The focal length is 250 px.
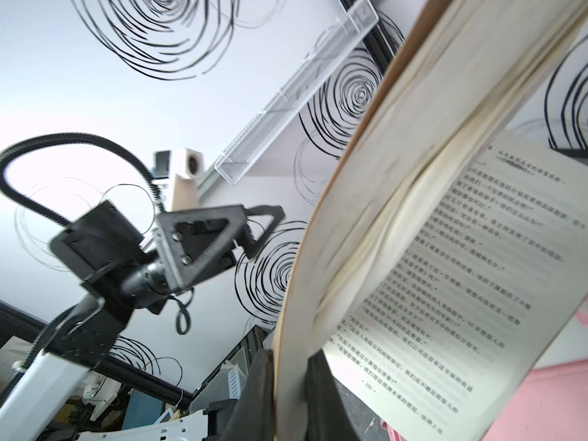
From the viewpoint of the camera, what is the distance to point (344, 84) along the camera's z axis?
2.082ft

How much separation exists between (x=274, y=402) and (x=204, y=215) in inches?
6.62

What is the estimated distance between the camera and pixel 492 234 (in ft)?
0.51

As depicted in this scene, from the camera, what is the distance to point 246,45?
54.4 centimetres

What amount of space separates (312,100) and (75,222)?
1.793ft

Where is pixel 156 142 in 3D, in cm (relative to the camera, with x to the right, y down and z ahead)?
(-30.6, -16.2, 53.8)

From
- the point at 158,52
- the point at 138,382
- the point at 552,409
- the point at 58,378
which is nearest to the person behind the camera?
the point at 552,409

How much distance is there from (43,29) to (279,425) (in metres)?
0.69

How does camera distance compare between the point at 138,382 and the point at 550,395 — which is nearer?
the point at 550,395

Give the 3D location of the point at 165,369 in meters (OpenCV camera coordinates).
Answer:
(-0.369, 0.401, 0.700)

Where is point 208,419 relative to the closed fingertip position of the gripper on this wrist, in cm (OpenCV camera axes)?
(-13.7, 25.7, 30.8)

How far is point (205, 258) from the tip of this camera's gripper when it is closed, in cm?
13.9

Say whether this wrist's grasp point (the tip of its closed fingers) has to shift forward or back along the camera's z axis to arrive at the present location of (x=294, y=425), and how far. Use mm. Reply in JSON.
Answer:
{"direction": "back", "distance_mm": 23}

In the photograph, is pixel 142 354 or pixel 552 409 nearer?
pixel 552 409

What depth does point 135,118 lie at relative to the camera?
1.689ft

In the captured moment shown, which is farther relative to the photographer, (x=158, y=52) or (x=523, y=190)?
(x=158, y=52)

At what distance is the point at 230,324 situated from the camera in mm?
726

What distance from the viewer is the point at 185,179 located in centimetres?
26.9

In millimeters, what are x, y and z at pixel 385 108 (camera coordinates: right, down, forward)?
(23, -27, 63)

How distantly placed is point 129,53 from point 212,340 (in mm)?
693

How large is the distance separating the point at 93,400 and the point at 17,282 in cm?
87.2

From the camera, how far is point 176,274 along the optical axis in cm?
20.7

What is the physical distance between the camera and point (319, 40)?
0.59 meters

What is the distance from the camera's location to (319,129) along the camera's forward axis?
2.126 ft

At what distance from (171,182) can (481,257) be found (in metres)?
0.27

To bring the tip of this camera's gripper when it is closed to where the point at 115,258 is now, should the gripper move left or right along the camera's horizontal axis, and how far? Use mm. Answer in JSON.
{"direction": "left", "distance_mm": 188}

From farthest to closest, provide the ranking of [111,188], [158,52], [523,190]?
[111,188] > [158,52] > [523,190]
